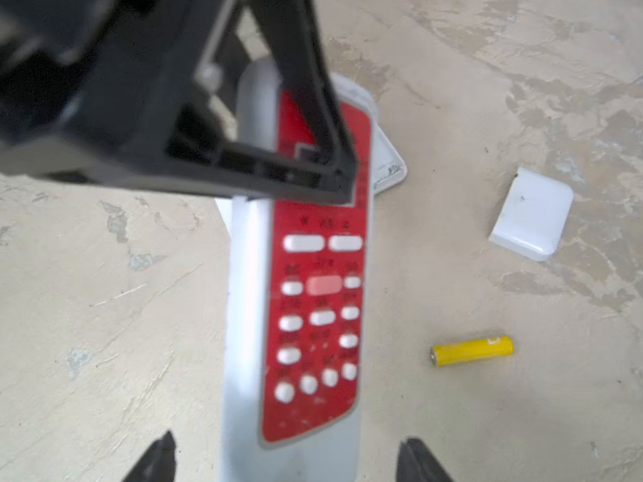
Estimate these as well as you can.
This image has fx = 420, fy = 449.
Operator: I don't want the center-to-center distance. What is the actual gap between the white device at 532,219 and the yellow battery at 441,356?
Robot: Approximately 5.4 cm
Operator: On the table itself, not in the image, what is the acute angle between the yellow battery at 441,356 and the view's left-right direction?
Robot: Approximately 9°
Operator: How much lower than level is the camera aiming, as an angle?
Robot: Approximately 63°
